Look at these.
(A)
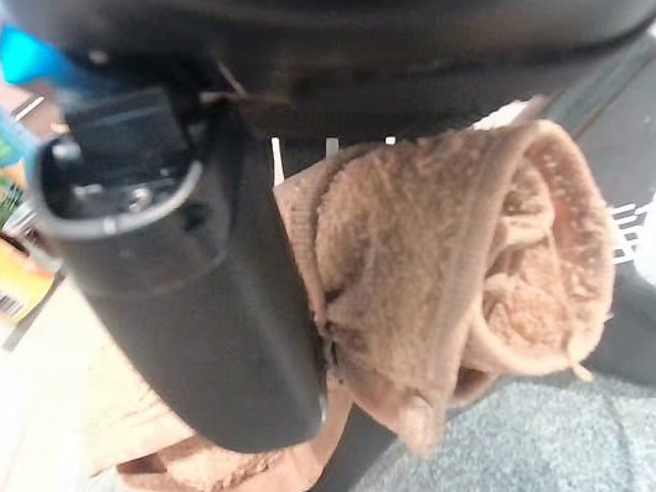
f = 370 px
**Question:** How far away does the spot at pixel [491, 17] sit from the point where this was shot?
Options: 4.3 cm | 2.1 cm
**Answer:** 4.3 cm

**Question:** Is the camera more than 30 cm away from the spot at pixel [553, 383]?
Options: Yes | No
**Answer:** Yes

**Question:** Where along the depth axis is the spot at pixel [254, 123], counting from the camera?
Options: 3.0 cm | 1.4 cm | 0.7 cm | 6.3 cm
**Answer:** 6.3 cm

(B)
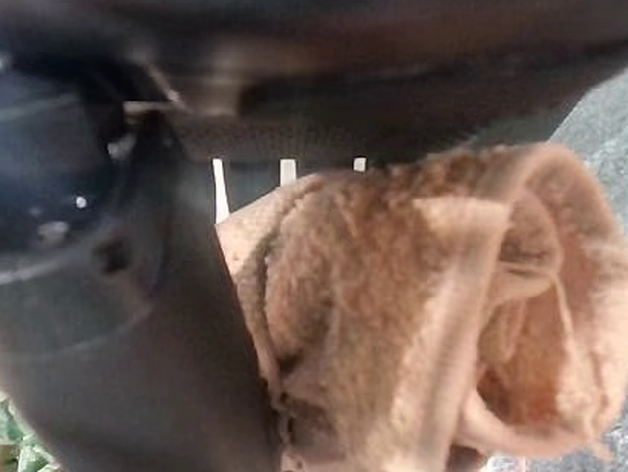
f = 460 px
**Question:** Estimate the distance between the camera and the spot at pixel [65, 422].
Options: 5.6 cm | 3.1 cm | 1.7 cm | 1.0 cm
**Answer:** 5.6 cm

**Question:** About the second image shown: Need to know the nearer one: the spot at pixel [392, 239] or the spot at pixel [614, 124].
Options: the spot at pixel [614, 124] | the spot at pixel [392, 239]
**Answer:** the spot at pixel [392, 239]

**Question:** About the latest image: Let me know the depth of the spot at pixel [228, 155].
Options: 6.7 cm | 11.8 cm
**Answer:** 6.7 cm

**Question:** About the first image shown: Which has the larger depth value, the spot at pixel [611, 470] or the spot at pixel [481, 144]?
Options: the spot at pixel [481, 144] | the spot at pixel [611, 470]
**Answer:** the spot at pixel [611, 470]

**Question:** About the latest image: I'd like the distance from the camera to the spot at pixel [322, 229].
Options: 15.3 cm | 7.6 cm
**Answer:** 7.6 cm

